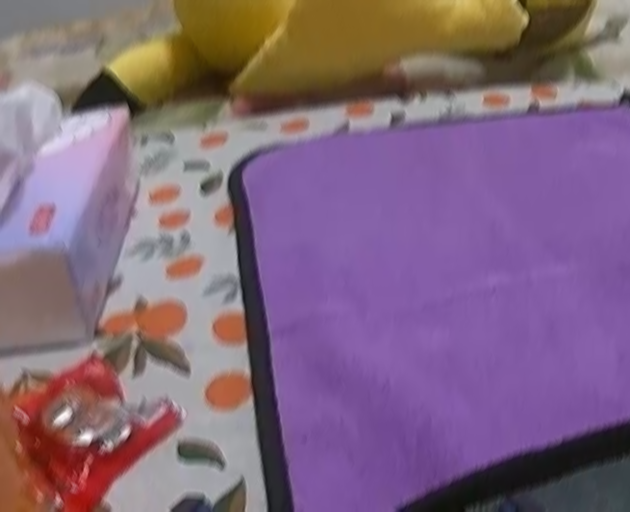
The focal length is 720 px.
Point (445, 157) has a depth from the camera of 43.3 cm.
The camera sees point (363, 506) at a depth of 22.8 cm.
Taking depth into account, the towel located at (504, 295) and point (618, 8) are 60.3 cm apart.
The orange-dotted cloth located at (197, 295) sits 34.4 cm from the camera.
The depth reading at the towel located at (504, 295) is 31.6 cm.
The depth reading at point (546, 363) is 27.7 cm.
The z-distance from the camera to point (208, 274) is 35.7 cm.
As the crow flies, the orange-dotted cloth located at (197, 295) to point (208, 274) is 1.6 cm.
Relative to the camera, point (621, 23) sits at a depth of 66.5 cm.
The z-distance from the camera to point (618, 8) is 75.6 cm.
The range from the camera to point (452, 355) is 28.5 cm.
